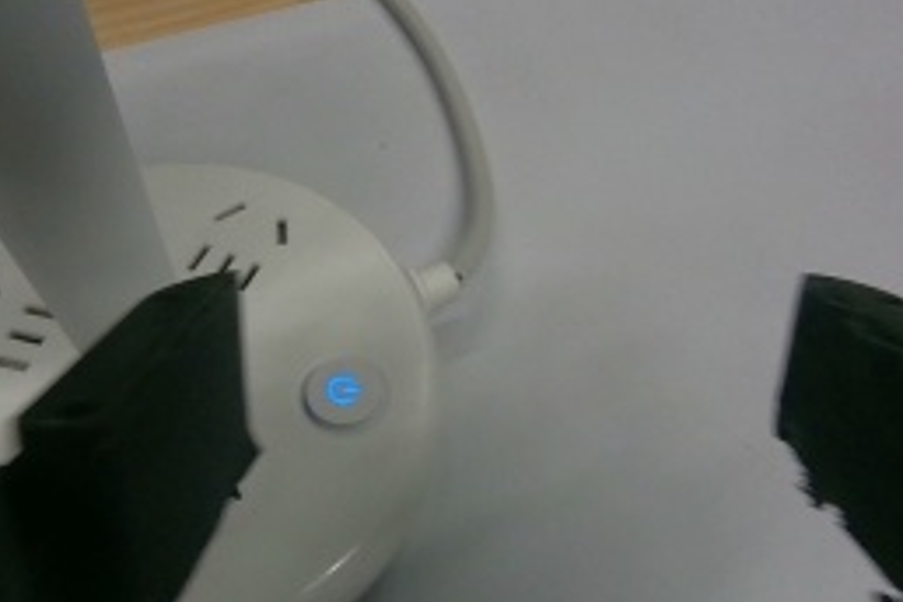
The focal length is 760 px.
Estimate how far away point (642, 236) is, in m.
0.22
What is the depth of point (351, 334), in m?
0.17
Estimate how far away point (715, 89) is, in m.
0.26
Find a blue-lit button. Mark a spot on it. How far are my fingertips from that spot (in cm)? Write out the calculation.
Where the fingertips would meet: at (509, 344), depth: about 11.4 cm
Blue-lit button: at (344, 383), depth: about 15.8 cm
Forward = object depth - fingertip depth = 15.8 - 11.4 = 4.4 cm
Right of the fingertips: about -3.0 cm
Down from the fingertips: about 1.1 cm
Total distance = sqrt(forward^2 + right^2 + down^2) = sqrt(4.4^2 + (-3.0)^2 + 1.1^2) = 5.4 cm
